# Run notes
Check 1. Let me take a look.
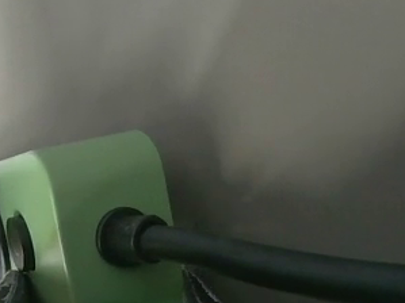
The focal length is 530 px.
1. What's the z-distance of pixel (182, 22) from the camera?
About 138 millimetres.
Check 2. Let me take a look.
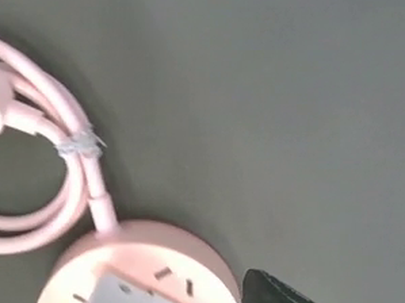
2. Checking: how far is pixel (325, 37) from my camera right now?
About 243 millimetres.
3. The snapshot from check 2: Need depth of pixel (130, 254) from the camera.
About 231 millimetres.
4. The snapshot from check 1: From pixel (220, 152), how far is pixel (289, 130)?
About 22 millimetres.
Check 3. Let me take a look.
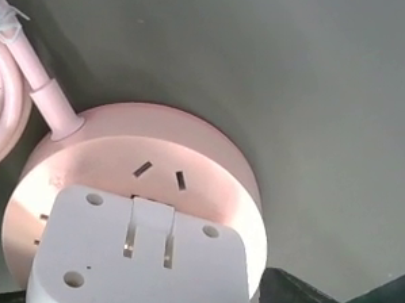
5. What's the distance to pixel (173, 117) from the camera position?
About 193 millimetres.
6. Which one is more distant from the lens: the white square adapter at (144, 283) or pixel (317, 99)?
Pixel (317, 99).
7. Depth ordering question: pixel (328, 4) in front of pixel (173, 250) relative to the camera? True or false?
False.
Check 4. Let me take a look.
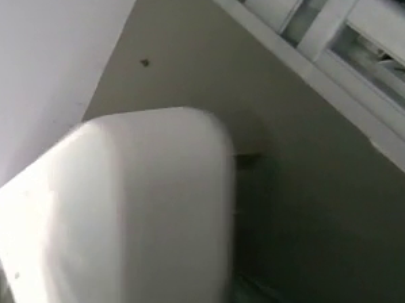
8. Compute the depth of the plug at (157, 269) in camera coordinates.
About 115 millimetres.
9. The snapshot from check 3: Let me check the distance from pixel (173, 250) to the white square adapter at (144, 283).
About 18 millimetres.
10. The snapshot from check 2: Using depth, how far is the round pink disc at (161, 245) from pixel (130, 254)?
About 14 millimetres.
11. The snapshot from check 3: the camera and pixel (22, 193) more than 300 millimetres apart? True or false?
False.
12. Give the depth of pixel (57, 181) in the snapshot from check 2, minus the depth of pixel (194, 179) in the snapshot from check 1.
112 millimetres.
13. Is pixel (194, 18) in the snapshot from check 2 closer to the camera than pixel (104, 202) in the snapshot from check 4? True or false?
False.
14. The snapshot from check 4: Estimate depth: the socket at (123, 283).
About 112 millimetres.
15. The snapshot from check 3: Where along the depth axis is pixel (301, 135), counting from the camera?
About 210 millimetres.
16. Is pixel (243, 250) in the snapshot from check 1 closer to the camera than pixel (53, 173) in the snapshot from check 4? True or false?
True.
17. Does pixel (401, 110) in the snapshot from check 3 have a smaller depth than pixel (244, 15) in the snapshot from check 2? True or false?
True.
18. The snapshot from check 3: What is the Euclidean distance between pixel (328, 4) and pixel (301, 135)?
About 48 millimetres.
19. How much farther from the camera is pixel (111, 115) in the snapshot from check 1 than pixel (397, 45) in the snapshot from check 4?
33 millimetres.
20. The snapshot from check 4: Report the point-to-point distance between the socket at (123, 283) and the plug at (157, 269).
About 8 millimetres.
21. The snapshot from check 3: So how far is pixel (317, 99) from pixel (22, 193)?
About 113 millimetres.
